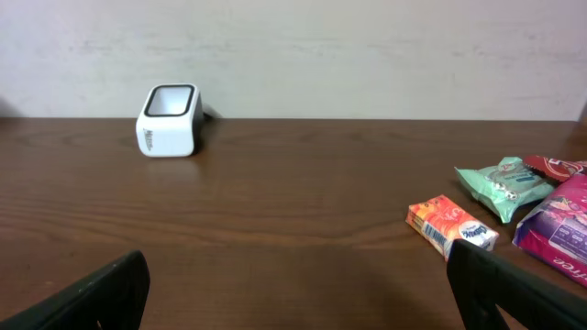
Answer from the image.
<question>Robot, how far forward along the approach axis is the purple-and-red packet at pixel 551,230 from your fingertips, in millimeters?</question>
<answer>162 millimeters</answer>
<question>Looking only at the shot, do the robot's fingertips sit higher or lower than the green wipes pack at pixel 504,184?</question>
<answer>Lower</answer>
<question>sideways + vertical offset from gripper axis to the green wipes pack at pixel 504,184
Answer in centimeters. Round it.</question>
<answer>26 centimeters to the right and 10 centimeters down</answer>
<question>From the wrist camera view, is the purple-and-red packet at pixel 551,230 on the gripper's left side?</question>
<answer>No</answer>
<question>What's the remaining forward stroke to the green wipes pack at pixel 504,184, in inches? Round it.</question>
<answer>10 inches</answer>
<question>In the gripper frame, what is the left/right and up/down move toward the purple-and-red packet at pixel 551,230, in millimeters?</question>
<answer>250 millimeters to the right and 105 millimeters down</answer>
